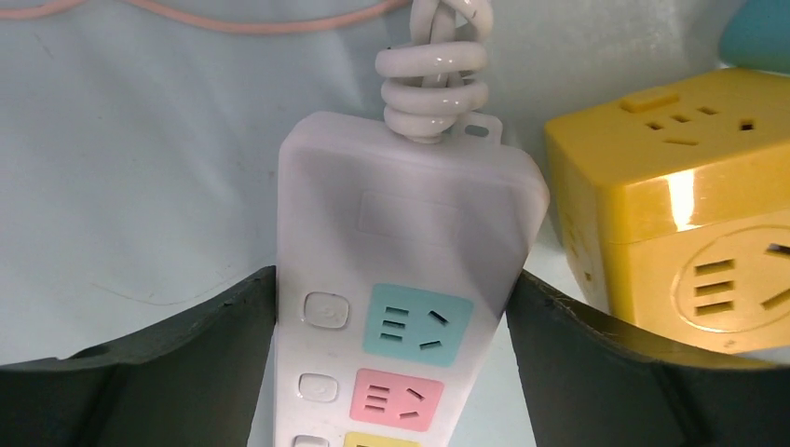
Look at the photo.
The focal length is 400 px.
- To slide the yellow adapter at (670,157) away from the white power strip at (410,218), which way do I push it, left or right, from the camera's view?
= right
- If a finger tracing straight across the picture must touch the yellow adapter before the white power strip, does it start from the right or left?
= right
